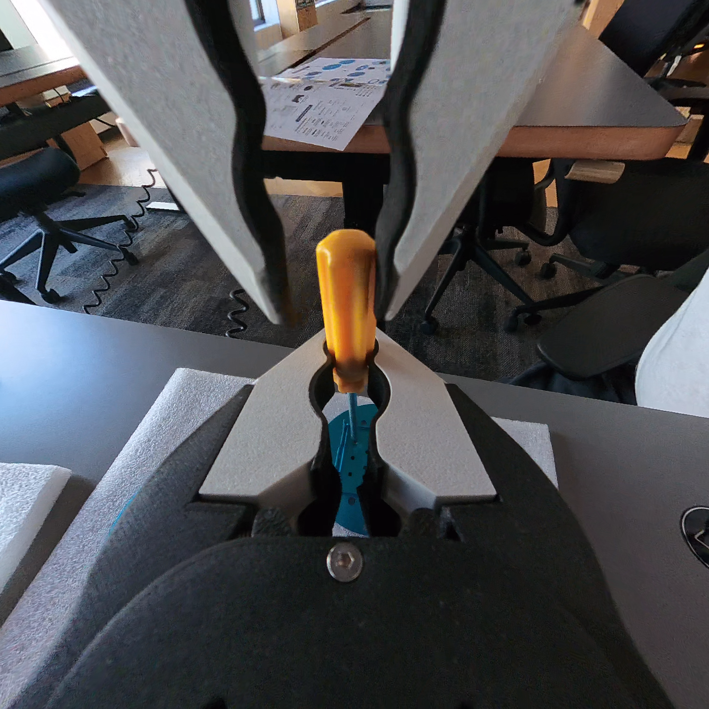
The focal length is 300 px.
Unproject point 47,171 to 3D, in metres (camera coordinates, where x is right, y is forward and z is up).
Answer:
(-1.280, 1.242, 0.762)

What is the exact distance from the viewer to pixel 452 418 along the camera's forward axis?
0.271ft

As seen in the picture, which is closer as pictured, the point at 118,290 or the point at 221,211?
the point at 221,211

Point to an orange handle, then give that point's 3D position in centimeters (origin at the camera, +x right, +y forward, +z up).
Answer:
(345, 287), at (-0.2, 8.1, 1.8)

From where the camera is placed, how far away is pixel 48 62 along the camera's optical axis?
39.63 inches

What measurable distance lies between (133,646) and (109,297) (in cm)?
184.4

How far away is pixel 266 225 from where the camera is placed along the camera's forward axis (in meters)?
0.062

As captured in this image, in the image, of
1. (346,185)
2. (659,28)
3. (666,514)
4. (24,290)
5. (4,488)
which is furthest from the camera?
(24,290)

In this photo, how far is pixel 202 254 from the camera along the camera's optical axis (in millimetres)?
1604

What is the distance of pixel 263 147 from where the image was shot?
428mm

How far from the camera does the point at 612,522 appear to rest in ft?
0.533

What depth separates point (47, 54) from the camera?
1144 millimetres

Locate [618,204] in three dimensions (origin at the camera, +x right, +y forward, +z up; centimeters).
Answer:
(69.2, 78.1, 39.3)

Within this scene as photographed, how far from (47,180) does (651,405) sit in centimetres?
198.9

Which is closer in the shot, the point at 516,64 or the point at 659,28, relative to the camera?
the point at 516,64

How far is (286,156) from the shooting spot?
17.52 inches

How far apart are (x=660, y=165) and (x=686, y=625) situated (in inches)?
49.42

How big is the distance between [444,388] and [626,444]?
0.176 meters

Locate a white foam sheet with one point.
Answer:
(184, 406)

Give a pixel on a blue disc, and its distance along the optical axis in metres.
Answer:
[351, 510], 0.171 metres
